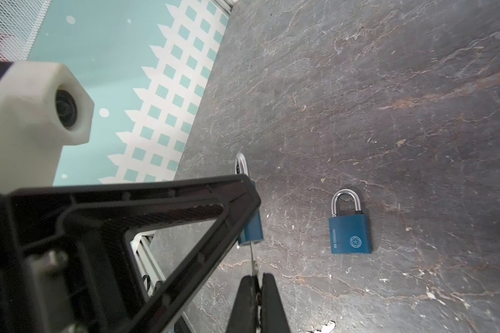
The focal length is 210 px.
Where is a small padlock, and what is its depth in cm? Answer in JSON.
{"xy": [349, 238], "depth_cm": 21.0}
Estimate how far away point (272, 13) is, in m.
0.464
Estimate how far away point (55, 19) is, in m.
0.469
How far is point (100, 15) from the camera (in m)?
0.515
